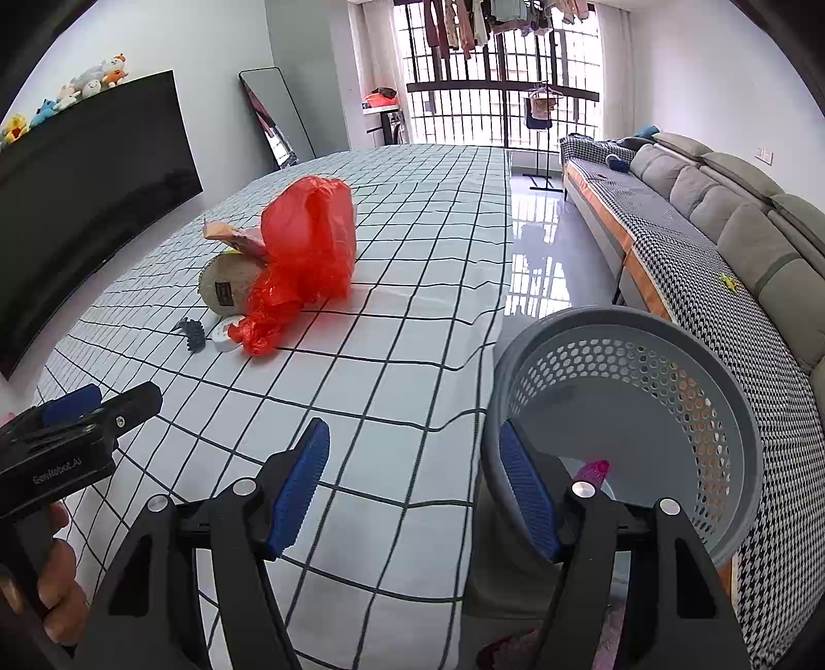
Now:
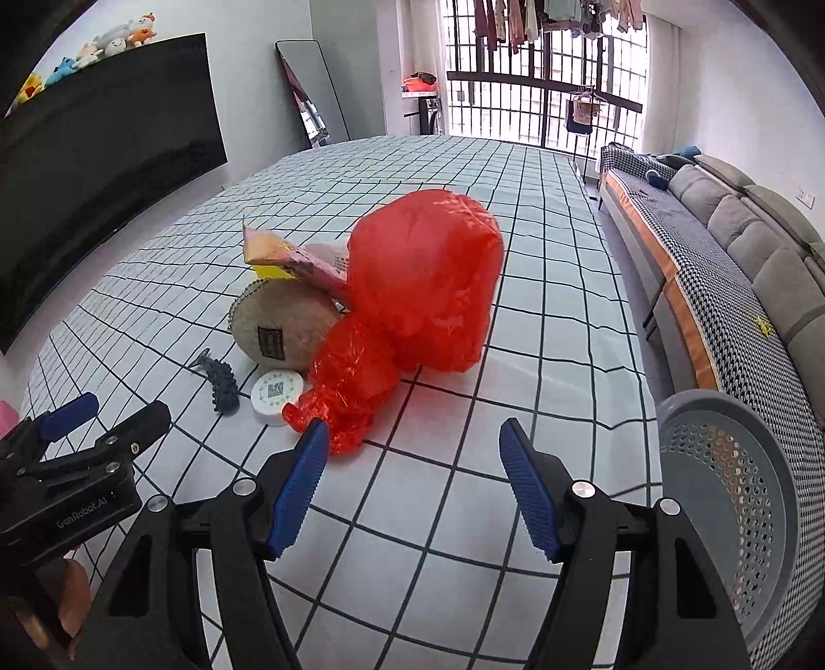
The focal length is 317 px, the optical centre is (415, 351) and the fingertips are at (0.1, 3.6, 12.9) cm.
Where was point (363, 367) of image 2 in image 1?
[272, 289]
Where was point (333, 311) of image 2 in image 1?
[263, 268]
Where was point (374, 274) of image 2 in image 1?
[277, 234]
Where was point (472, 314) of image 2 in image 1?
[337, 247]
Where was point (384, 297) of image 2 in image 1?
[284, 247]
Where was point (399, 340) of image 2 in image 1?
[297, 275]
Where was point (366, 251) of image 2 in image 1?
[268, 218]
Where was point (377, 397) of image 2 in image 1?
[280, 306]
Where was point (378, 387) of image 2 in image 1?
[281, 300]
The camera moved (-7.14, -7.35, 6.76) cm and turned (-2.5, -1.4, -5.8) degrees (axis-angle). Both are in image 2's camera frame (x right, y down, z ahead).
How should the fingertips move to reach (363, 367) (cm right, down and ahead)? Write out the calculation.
In image 1: (272, 289)
Lens distortion: too large to triangulate
Depth by eye ≈ 14.8 cm
Right of the camera = (x - centre x) * depth / focal length = (363 - 415) * 14.8 / 317 = -2.4 cm
Down from the camera = (y - centre y) * depth / focal length = (367 - 351) * 14.8 / 317 = 0.7 cm
From the fingertips = (right, down, depth) - fingertips = (-2.4, 0.7, 14.8) - (0.1, 3.6, 12.9) = (-2.5, -2.9, 1.9) cm
Would the fingertips close on that exact spot? no
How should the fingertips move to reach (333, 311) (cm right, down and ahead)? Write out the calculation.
In image 1: (263, 268)
Lens distortion: too large to triangulate
Depth by eye ≈ 18.6 cm
Right of the camera = (x - centre x) * depth / focal length = (333 - 415) * 18.6 / 317 = -4.8 cm
Down from the camera = (y - centre y) * depth / focal length = (311 - 351) * 18.6 / 317 = -2.3 cm
From the fingertips = (right, down, depth) - fingertips = (-4.8, -2.3, 18.6) - (0.1, 3.6, 12.9) = (-4.9, -5.9, 5.7) cm
Would the fingertips close on that exact spot? no
